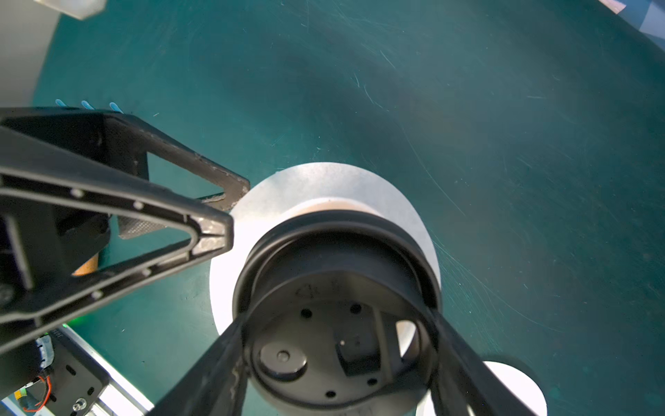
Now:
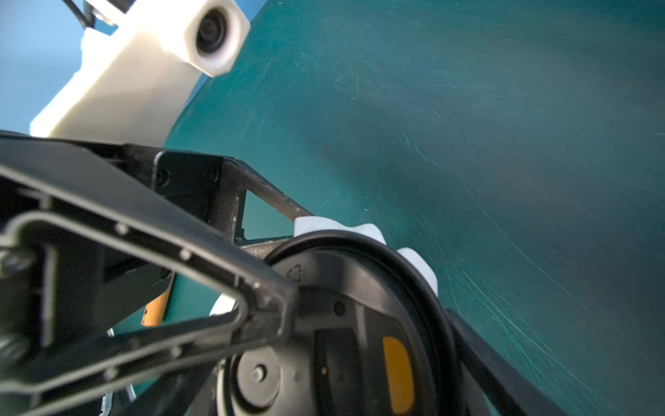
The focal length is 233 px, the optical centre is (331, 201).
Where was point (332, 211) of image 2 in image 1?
[286, 149]
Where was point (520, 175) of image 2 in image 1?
[442, 123]
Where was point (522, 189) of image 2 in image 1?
[442, 134]
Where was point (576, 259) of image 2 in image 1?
[466, 187]
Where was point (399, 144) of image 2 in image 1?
[350, 85]
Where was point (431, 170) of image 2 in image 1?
[377, 114]
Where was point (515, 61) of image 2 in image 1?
[452, 13]
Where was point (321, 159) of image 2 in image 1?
[271, 93]
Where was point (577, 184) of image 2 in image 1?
[476, 133]
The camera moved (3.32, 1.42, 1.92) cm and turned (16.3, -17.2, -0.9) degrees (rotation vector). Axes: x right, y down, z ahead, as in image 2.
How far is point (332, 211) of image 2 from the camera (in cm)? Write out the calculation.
Same point in image 1: (286, 149)
Lens distortion: small
Without the rotation = (286, 149) rotated by (-16.3, 17.2, 0.9) degrees = (358, 217)
Disparity in x = 358 - 332 = 26 px
Pixels from centre = 358 - 331 = 27 px
Depth = (focal length * move right - pixels from centre * move ahead) / disparity = (233 * 3.32 - 27 * 1.92) / 26 = (773.56 - 51.84) / 26 = 721.72 / 26 = 27.8 cm
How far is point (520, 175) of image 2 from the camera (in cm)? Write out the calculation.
Same point in image 1: (442, 123)
Lens distortion: small
Without the rotation = (442, 123) rotated by (-16.3, 17.2, 0.9) degrees = (536, 186)
Disparity in x = 536 - 520 = 16 px
Pixels from centre = 536 - 331 = 205 px
Depth = (focal length * move right - pixels from centre * move ahead) / disparity = (233 * 3.32 - 205 * 1.92) / 16 = (773.56 - 393.6) / 16 = 379.96 / 16 = 23.7 cm
